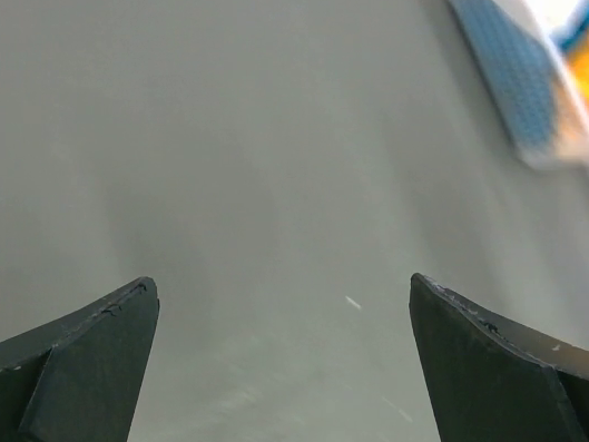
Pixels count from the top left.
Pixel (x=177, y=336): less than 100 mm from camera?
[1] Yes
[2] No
[2]
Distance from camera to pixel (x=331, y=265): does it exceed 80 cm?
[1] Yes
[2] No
[2]
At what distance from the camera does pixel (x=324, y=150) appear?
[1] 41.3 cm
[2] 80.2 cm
[1]
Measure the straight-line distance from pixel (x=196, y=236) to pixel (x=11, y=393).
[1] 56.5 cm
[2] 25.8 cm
[2]
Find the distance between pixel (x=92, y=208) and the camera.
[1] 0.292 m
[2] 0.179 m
[1]
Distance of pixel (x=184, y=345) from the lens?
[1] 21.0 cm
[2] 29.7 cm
[2]
